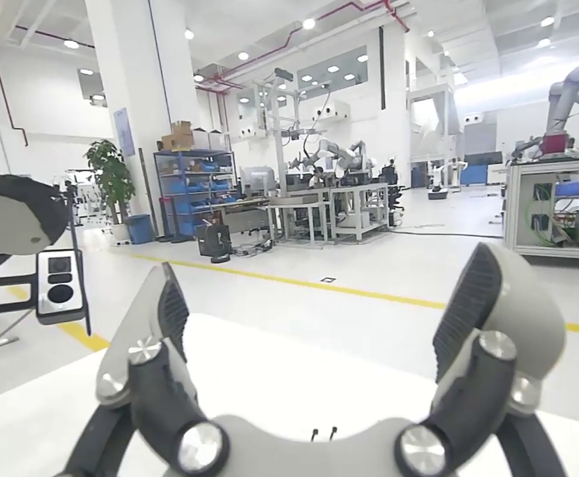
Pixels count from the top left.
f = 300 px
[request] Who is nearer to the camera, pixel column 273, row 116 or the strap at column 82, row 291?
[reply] strap at column 82, row 291
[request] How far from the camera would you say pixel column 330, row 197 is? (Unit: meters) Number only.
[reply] 4.18
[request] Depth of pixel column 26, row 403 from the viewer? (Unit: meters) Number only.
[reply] 0.46
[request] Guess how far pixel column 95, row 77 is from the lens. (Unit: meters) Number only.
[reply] 6.26
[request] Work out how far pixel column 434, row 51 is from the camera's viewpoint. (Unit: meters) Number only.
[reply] 5.94
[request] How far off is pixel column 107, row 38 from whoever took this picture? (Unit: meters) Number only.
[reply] 4.60
